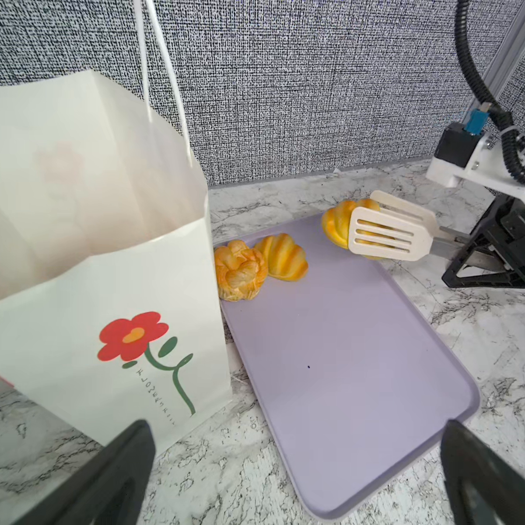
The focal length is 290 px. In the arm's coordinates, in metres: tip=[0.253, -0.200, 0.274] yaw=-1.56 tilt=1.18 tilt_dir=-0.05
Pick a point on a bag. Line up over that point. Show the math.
Bag: pixel (37, 226)
Spot straight below the gripper: (256, 503)
Gap right in the image ≈ -0.226 m
Gap up in the image ≈ 0.186 m
Image right, in the arm's axes = (cos(yaw), sin(yaw)) = (cos(-1.56), sin(-1.56)) = (0.011, -1.000)
Image up, in the arm's axes = (-sin(yaw), cos(yaw)) = (1.000, 0.011)
Move = gap right × image right + gap up × image up = -0.226 × (0.011, -1.000) + 0.186 × (1.000, 0.011) = (0.184, 0.228) m
Goal = tip + move = (0.253, -0.200) + (0.184, 0.228) = (0.437, 0.028) m
Length of the move = √(0.184² + 0.228²) = 0.293 m
Lined up before the move (within 0.02 m)? 0.293 ≥ 0.02, so no
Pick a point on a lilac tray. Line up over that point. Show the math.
Lilac tray: pixel (361, 383)
Spot straight below the gripper: (256, 503)
Gap right in the image ≈ 0.125 m
Gap up in the image ≈ 0.115 m
Image right, in the arm's axes = (cos(yaw), sin(yaw)) = (cos(-1.56), sin(-1.56)) = (0.011, -1.000)
Image up, in the arm's axes = (-sin(yaw), cos(yaw)) = (1.000, 0.011)
Move = gap right × image right + gap up × image up = 0.125 × (0.011, -1.000) + 0.115 × (1.000, 0.011) = (0.116, -0.124) m
Goal = tip + move = (0.253, -0.200) + (0.116, -0.124) = (0.369, -0.324) m
Length of the move = √(0.116² + (-0.124)²) = 0.170 m
Lined up before the move (within 0.02 m)? 0.170 ≥ 0.02, so no
